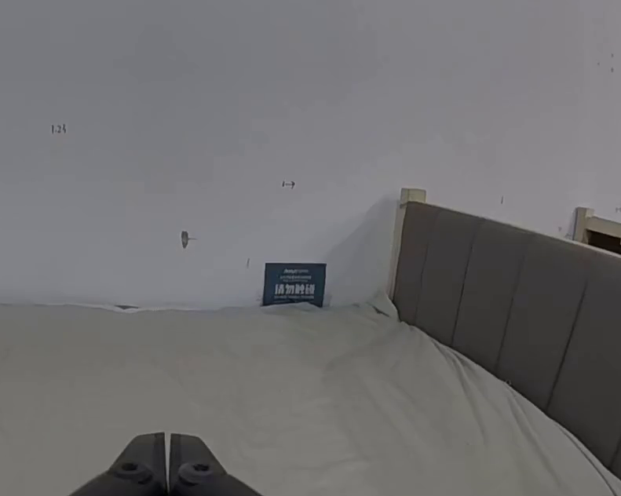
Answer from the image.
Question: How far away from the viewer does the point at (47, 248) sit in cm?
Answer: 101.5 cm

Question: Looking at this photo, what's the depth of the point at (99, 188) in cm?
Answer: 103.3 cm

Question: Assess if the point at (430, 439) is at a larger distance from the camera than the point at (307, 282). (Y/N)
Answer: N

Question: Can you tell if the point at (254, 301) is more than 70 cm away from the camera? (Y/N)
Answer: Y

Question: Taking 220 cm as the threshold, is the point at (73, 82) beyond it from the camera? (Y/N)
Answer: N

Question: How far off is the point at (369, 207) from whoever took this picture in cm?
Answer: 127.9 cm

